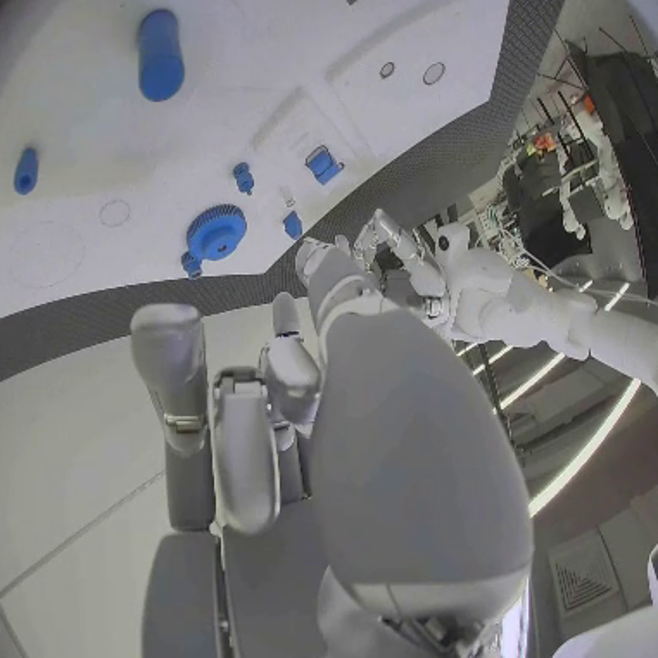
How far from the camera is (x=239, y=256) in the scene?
0.997 feet

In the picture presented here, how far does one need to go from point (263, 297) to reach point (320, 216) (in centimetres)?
24.9

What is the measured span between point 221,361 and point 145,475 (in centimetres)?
54.4

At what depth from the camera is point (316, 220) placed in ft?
1.092

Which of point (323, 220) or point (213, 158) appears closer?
point (213, 158)

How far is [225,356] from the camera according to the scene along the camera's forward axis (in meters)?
1.050

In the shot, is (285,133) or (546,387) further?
(546,387)

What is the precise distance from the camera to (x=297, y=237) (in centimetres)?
28.2

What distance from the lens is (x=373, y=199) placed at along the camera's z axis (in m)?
0.360

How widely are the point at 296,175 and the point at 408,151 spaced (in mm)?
162

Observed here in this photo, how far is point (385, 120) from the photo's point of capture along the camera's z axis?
0.633 ft

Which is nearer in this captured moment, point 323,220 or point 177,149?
point 177,149

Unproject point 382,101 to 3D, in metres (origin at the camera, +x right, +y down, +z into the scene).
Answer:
(0.043, -0.161, 0.167)

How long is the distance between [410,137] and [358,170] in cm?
7.0

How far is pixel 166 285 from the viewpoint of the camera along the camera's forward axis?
0.839 feet

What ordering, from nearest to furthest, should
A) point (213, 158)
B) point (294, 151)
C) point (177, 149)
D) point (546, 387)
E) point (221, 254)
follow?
point (177, 149) < point (213, 158) < point (294, 151) < point (221, 254) < point (546, 387)

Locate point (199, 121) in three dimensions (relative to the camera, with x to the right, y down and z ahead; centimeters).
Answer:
(-8.4, -10.8, 11.8)

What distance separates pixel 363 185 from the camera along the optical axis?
0.308m

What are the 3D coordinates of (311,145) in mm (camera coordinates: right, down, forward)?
(-17, -131, 186)

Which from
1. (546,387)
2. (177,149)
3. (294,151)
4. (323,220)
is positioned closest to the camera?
(177,149)

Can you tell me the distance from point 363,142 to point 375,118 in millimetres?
29

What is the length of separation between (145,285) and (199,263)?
0.075m

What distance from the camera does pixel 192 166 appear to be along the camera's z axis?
144 mm
